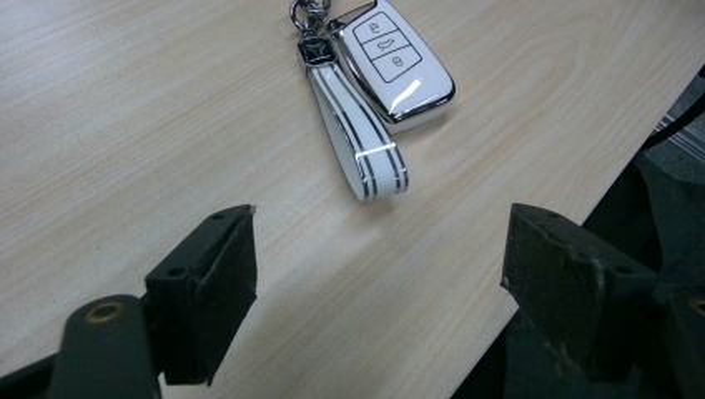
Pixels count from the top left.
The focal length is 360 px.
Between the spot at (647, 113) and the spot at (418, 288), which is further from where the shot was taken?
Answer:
The spot at (647, 113).
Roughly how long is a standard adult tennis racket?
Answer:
A standard adult tennis racket is about 69 centimetres (27 inches) long.
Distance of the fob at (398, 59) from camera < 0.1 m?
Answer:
No.
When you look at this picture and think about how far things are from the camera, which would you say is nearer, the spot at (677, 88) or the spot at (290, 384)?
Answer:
The spot at (290, 384).
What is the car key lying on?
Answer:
A light wood-grain table
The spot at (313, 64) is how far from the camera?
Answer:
Roughly 0.161 m.
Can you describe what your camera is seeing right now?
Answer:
A white car key with silver trim and a striped white strap lies on a light wood-grain table, with two dark gripper jaws in the foreground.
